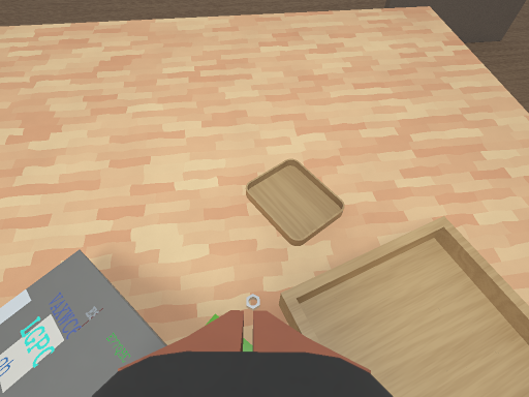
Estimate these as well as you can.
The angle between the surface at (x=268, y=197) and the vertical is 90 degrees.
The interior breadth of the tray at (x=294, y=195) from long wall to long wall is 5.7 centimeters.
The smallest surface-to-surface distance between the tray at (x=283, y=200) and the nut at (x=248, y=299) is 5.2 centimeters.
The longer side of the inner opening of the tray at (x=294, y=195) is 7.0 centimeters.
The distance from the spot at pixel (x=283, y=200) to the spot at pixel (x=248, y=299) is 9.5 centimeters.
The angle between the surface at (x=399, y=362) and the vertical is 90 degrees.
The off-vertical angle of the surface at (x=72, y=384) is 65 degrees.
